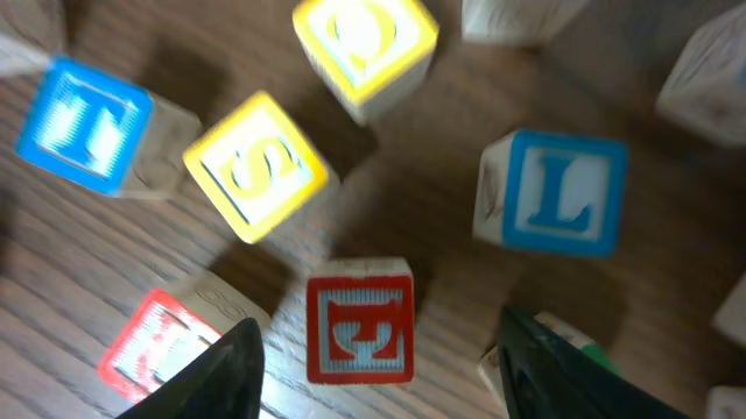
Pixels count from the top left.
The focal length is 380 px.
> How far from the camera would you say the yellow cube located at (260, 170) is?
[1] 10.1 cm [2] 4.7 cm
[1] 10.1 cm
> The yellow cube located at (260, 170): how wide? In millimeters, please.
30 mm
